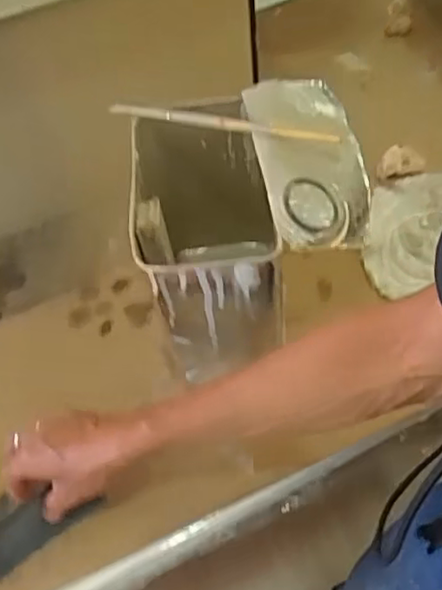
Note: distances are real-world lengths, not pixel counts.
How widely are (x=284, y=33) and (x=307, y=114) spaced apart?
45.0 centimetres

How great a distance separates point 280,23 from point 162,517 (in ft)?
2.27

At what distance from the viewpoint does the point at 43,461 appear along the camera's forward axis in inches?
21.47

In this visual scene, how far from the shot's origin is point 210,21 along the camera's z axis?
2.009ft

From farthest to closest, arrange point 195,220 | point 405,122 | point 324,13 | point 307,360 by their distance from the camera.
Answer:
point 324,13 > point 405,122 > point 195,220 > point 307,360

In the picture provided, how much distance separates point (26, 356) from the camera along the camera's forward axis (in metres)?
0.70

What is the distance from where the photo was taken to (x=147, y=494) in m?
0.62

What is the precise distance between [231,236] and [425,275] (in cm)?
21.8

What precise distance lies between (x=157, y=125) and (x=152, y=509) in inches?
13.83

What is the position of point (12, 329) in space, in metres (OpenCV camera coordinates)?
(-0.222, 0.037, 0.704)

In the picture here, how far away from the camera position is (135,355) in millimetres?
725

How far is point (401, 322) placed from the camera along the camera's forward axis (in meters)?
0.42

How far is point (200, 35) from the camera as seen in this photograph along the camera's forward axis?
0.62 metres

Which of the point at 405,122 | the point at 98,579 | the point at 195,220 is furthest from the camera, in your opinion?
the point at 405,122

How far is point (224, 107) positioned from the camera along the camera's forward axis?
1.790ft

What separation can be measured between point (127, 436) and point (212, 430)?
2.70 inches

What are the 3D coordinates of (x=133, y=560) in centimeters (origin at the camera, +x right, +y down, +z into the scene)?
(-8.1, 24.6, 59.9)

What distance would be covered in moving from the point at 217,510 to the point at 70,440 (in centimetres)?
16.5

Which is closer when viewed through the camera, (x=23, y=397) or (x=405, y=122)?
(x=23, y=397)

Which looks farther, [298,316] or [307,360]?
[298,316]

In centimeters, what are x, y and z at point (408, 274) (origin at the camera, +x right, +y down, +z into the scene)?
(20.7, -2.3, 71.5)

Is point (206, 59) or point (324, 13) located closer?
point (206, 59)

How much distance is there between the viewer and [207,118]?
1.706 ft
